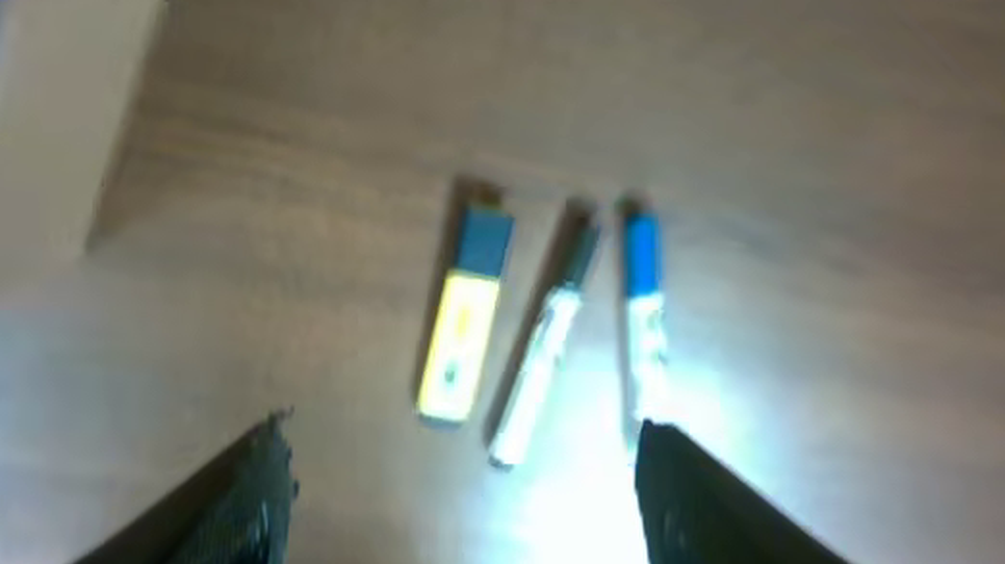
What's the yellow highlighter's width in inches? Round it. 1
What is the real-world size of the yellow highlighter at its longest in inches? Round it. 4
